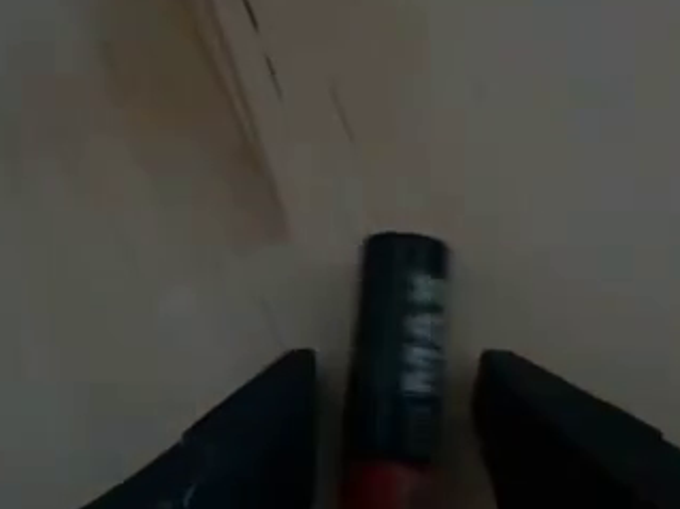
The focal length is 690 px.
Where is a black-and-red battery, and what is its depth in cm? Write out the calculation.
Position in the image: (393, 416)
Edge pixels: (345, 401), (443, 412)
Apparent size = sqrt((443 - 345)**2 + (412 - 401)**2) = 99 px
Actual size ~ 1.4 cm
Depth = focal length * actual size / apparent size = 690 * 1.4 / 99 = 9.8 cm
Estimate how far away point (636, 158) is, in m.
0.117
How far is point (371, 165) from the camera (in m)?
0.119
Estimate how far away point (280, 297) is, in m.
0.113
